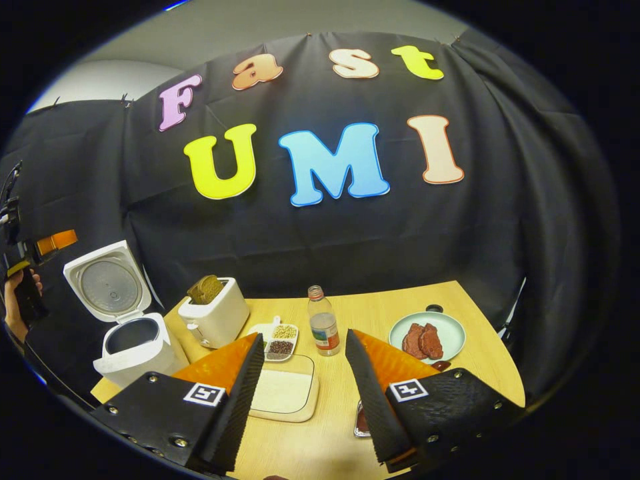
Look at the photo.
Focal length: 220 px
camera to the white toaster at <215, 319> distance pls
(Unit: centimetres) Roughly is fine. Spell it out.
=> forty-seven centimetres
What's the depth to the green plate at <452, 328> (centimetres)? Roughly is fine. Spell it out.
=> forty-three centimetres
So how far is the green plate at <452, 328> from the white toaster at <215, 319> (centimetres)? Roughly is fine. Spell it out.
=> sixty-one centimetres
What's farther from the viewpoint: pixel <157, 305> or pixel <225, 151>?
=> pixel <157, 305>
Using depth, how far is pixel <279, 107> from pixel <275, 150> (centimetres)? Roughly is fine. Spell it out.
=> twenty centimetres
